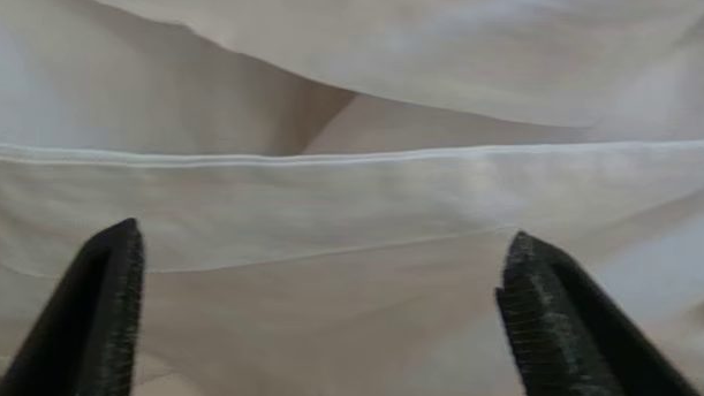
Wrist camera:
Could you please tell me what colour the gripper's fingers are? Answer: The gripper's fingers are black.
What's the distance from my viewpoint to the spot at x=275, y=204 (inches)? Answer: ~5.9 inches
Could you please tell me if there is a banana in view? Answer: No, there isn't.
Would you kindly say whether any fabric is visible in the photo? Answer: Yes, fabric fills most of the view.
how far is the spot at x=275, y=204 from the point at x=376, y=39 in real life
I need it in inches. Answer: ~1.5 inches
